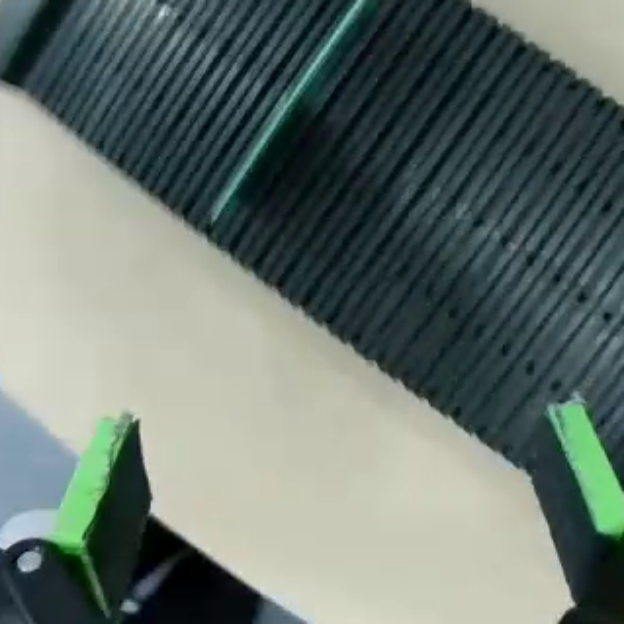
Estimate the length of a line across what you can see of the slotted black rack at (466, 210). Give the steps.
Physical span ≈ 17.6 cm
Edges: (317, 320), (521, 37)
Span in the image = √((521 − 317)² + (320 − 37)²) = 349 px
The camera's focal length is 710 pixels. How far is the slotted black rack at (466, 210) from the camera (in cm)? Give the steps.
Distance from the camera = focal length × physical span / span in the image = 710 × 17.6 / 349 = 35.8 cm
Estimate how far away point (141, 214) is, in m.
0.390
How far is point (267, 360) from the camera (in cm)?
38.1
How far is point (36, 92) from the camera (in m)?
0.377
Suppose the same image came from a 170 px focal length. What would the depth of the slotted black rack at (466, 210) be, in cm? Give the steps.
Distance from the camera = focal length × physical span / span in the image = 170 × 17.6 / 349 = 8.6 cm
